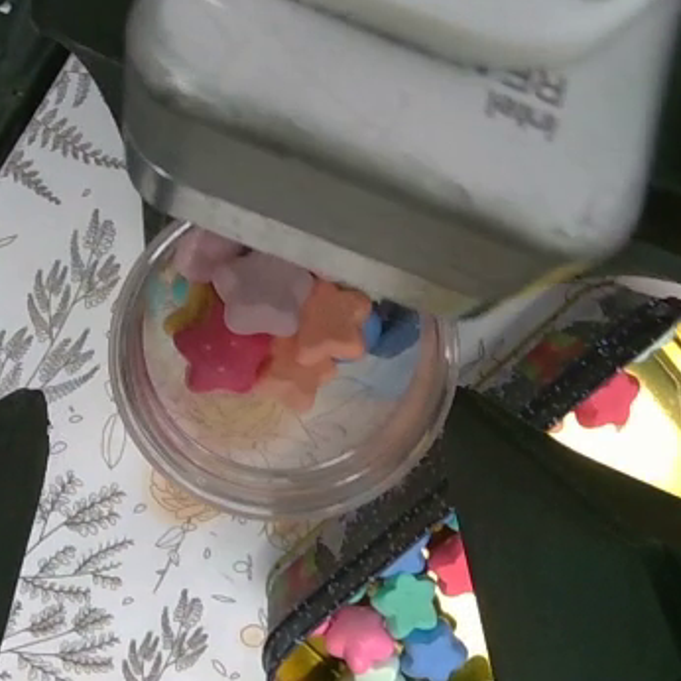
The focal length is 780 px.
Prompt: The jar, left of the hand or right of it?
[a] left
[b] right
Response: b

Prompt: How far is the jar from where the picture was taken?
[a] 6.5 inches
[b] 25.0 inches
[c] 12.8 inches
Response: a

